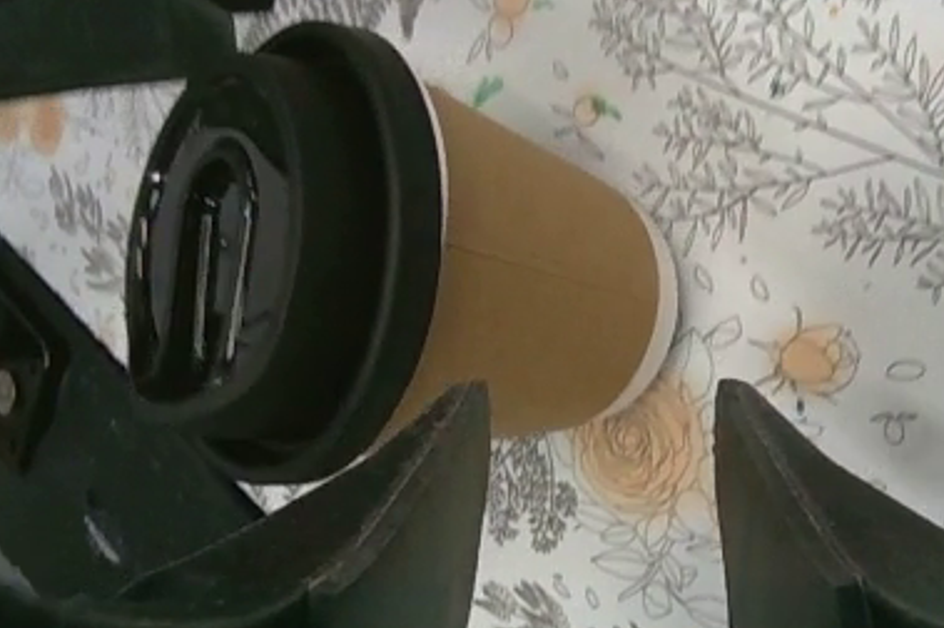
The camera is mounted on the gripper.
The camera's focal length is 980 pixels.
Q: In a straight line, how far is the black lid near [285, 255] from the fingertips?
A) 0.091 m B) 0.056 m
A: B
